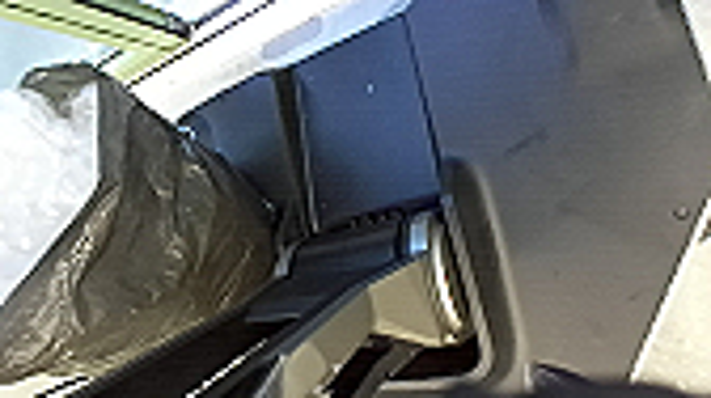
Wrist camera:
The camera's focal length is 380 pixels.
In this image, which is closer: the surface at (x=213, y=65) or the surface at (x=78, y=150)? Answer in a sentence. Of the two, the surface at (x=213, y=65) and the surface at (x=78, y=150), the one nearest the camera is the surface at (x=78, y=150).
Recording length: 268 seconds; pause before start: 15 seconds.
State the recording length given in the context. 268 seconds
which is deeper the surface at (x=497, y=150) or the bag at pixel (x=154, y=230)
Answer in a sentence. Of the two, the surface at (x=497, y=150) and the bag at pixel (x=154, y=230), the farther is the surface at (x=497, y=150).
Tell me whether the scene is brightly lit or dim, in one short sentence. The scene is brightly lit.
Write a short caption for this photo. A dark plastic bag sits beside a mechanical part and large dark panels in bright light.
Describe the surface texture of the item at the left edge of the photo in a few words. shiny and wrinkled
